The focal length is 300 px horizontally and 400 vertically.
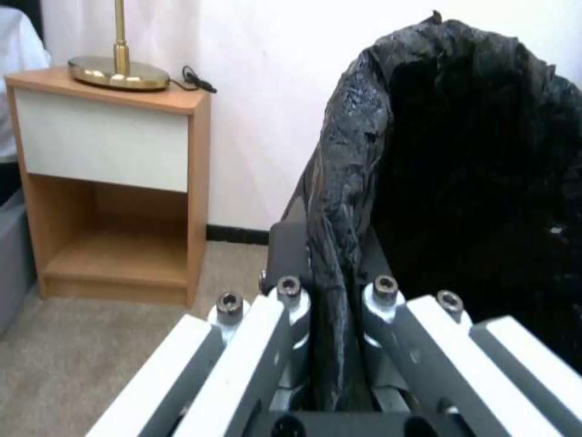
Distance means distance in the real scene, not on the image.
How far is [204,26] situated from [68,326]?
0.750 metres

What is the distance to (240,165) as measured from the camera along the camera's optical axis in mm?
1079

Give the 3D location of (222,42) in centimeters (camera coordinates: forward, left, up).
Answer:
(95.8, 21.7, 42.8)

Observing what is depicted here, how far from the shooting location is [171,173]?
731 millimetres

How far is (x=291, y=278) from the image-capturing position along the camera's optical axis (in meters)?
0.094

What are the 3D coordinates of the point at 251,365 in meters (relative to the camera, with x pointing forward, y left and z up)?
(0.067, 0.009, -0.025)

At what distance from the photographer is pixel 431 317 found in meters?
0.073

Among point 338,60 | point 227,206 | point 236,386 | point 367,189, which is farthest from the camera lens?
point 227,206

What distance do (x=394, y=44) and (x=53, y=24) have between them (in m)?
1.153

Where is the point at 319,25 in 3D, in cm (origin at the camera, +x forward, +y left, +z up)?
(96.6, -9.7, 47.3)

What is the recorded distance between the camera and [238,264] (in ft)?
3.479

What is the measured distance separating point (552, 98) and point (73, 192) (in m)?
1.075

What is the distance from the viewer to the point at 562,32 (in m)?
1.034

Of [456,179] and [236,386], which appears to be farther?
[456,179]

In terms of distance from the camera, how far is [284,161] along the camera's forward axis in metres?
1.091

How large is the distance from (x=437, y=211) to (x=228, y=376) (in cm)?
19.1

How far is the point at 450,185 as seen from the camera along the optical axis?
0.201m

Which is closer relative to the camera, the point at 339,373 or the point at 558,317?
the point at 339,373

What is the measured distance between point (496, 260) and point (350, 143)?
176mm

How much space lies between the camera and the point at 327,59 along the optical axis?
1.001 m

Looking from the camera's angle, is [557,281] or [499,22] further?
[499,22]

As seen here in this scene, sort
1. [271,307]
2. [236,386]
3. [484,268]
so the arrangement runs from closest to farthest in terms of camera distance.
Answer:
[236,386] → [271,307] → [484,268]

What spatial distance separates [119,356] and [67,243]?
1.177 feet
